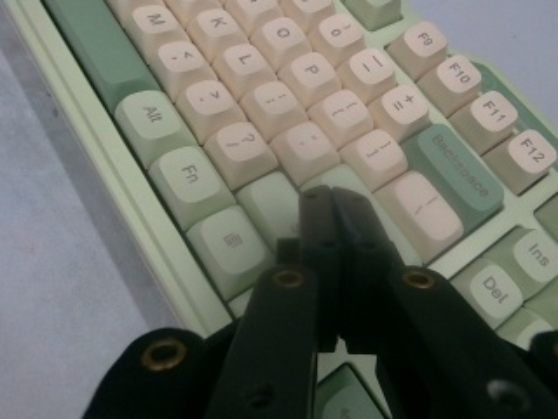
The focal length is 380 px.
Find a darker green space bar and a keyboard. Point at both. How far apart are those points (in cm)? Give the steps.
Darker green space bar: pixel (105, 54), depth ≈ 12.1 cm
Keyboard: pixel (239, 102), depth ≈ 12.7 cm
Gap in the image plane ≈ 4.4 cm
Depth gap = 12.7 − 12.1 = 0.6 cm
Distance = √(gap in the image plane² + depth gap²) = √(4.4² + 0.6²) = 4.4 cm
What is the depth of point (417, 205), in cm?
11.7
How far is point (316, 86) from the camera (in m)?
0.131
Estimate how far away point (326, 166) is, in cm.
11.9
